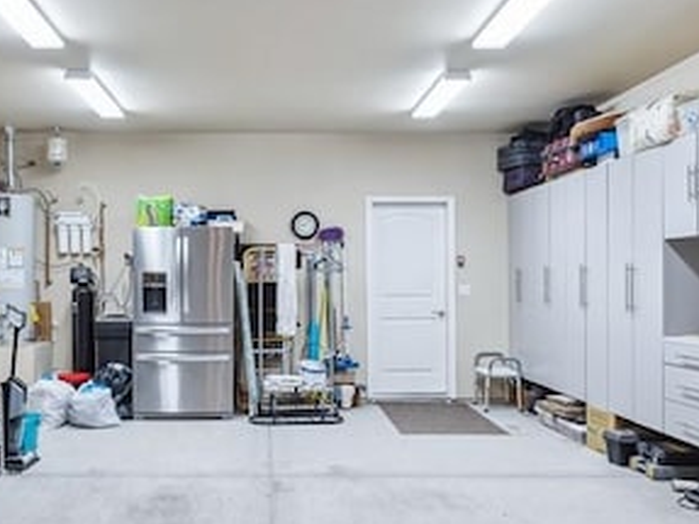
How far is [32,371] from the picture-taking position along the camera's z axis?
652cm

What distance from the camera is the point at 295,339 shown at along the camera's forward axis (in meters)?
7.50

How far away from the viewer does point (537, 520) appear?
13.2 ft

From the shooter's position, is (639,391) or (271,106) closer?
(639,391)

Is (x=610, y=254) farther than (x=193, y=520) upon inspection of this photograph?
Yes

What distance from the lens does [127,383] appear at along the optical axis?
6.75m

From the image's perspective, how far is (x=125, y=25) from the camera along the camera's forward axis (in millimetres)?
4305

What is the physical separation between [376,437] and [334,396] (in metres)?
1.05

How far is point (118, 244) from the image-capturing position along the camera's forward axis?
24.2 feet

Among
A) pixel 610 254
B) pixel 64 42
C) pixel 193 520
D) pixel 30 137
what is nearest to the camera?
pixel 193 520

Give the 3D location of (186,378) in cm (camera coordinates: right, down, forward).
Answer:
(-150, 107, 670)

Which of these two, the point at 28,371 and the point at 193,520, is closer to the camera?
the point at 193,520

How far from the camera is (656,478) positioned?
16.0 feet

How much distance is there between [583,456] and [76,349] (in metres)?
4.65

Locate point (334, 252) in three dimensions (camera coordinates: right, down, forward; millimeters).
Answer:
(-173, -92, 7521)

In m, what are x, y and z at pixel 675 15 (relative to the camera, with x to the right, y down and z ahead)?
(1.81, -1.38, 4.47)

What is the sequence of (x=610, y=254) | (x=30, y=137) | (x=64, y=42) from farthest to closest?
(x=30, y=137) → (x=610, y=254) → (x=64, y=42)

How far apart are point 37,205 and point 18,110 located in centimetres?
112

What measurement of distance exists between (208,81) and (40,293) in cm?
311

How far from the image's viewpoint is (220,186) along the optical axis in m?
7.54

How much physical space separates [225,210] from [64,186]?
5.38ft

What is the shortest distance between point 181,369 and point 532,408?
10.8 ft

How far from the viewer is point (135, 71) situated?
208 inches
